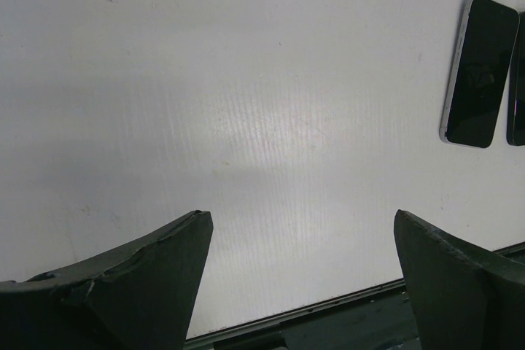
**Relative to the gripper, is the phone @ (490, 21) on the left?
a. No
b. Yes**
a

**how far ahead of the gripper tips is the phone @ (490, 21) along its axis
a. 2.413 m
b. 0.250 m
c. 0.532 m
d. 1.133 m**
b

